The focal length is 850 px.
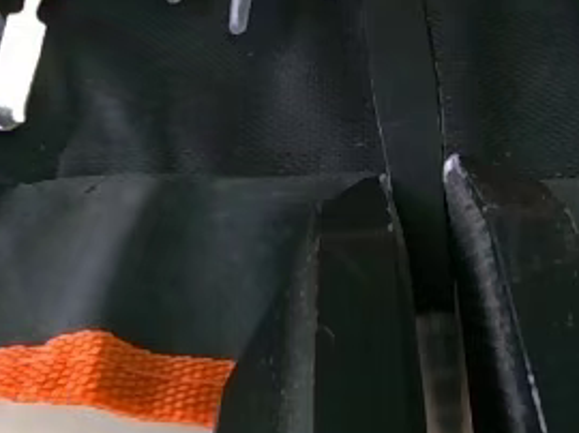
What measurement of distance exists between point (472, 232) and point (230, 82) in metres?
0.091

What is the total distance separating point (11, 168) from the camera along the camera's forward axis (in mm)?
154

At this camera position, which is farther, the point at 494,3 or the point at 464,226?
the point at 494,3

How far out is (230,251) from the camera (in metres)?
0.138

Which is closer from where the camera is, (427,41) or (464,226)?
(464,226)

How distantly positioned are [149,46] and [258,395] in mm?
114

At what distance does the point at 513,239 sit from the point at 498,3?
109 millimetres

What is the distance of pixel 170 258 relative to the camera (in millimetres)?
137

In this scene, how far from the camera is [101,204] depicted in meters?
0.145

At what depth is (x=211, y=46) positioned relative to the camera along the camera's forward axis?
0.551 ft

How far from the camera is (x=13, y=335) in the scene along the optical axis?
0.450 feet

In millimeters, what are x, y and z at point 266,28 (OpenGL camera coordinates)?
(-4, 38, -169)

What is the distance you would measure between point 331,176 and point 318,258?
76mm

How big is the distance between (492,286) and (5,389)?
0.280 ft

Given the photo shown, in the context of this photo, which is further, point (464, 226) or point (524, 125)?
point (524, 125)

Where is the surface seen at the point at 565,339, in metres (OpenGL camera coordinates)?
(0.021, -0.009, -0.066)

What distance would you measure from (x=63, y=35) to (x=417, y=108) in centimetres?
8.8

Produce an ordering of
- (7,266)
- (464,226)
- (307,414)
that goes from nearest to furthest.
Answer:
(307,414)
(464,226)
(7,266)

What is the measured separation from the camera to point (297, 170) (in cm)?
15.5

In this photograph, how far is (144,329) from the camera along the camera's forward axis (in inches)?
5.19

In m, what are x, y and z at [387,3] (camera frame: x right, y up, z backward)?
(0.015, 0.032, -0.122)

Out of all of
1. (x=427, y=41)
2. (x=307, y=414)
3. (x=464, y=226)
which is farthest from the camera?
(x=427, y=41)

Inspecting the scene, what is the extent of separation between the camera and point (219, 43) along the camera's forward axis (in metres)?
0.168
